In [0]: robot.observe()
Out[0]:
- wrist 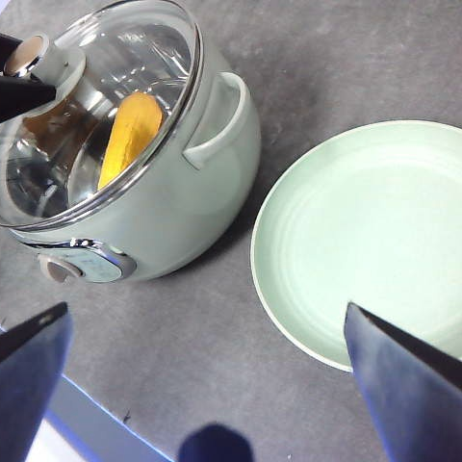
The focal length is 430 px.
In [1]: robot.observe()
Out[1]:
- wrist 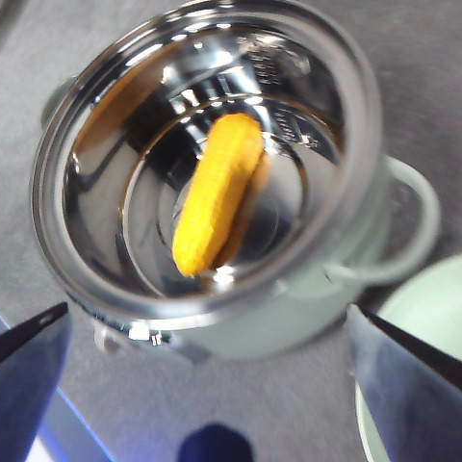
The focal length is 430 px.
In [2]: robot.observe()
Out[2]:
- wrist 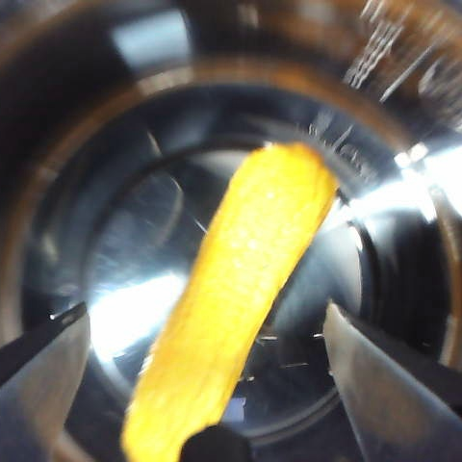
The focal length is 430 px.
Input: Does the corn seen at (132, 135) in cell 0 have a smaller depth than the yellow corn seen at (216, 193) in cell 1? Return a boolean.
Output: false
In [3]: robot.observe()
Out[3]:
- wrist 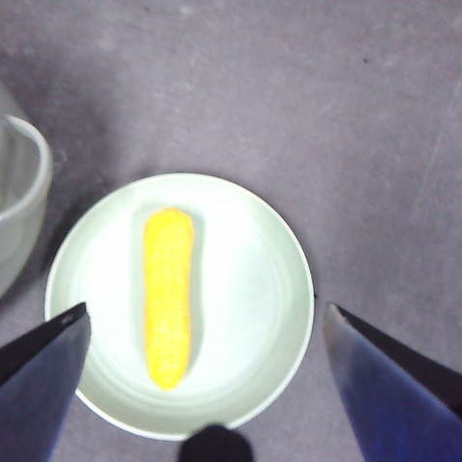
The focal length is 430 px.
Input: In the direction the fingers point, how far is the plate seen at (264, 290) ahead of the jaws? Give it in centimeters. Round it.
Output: 19 centimeters
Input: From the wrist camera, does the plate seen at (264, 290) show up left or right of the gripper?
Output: right
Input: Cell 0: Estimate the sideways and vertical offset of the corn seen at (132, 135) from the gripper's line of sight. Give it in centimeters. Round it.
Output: 7 centimeters left and 1 centimeter up
